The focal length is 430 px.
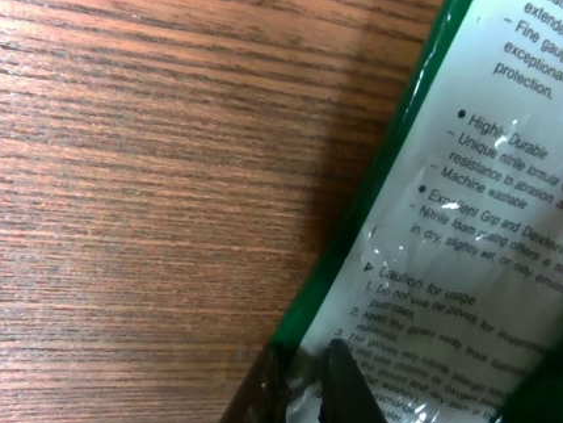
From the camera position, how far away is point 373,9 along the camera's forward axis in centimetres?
7.9

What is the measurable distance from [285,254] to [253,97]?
3.3 centimetres

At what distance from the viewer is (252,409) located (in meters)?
0.067

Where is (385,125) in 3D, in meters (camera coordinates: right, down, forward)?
(0.021, -0.018, 0.086)

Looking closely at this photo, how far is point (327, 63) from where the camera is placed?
0.264 ft

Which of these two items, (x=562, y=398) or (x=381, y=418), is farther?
(x=562, y=398)

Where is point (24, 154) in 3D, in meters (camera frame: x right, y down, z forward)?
(-0.045, -0.010, 0.076)

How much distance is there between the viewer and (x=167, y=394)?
96 mm

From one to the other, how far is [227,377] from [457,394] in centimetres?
5.4

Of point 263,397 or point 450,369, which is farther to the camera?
point 450,369

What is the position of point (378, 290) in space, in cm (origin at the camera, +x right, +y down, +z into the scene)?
(2.1, 1.7, 8.9)

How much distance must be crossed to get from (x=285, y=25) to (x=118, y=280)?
58 millimetres

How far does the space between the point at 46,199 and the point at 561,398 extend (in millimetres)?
124

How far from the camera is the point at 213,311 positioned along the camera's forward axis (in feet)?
0.301

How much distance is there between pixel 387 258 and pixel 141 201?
50 millimetres

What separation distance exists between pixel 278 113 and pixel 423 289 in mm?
48

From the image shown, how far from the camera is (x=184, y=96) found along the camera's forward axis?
0.255ft

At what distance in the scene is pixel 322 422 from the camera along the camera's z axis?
8.9cm

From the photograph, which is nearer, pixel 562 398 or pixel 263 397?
pixel 263 397

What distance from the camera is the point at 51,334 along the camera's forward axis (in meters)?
0.087

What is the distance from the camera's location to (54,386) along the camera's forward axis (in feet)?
0.297
